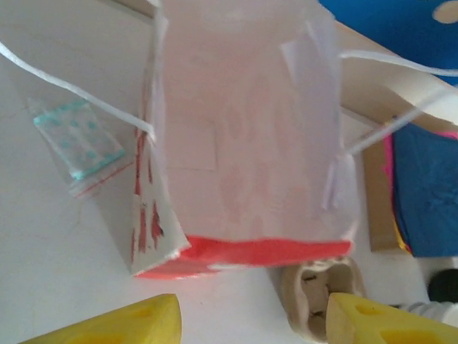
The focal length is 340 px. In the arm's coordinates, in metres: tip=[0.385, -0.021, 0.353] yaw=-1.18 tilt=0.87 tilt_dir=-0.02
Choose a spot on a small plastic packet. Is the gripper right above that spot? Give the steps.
Small plastic packet: at (79, 138)
Where the gripper would land: (126, 304)
Error right in the image ≈ -0.074 m
Error up in the image ≈ 0.190 m
Image right, in the arm's axes = (cos(yaw), sin(yaw)) = (cos(-1.18), sin(-1.18)) = (0.381, -0.925)
Image up, in the arm's axes = (-sin(yaw), cos(yaw)) = (0.925, 0.381)
Move = error right × image right + error up × image up = -0.074 × (0.381, -0.925) + 0.190 × (0.925, 0.381) = (0.148, 0.141) m
Target = tip + move = (0.385, -0.021) + (0.148, 0.141) = (0.533, 0.120) m
Length of the move = √(0.148² + 0.141²) = 0.204 m
Lined up (within 0.02 m)? 0.204 ≥ 0.02, so no
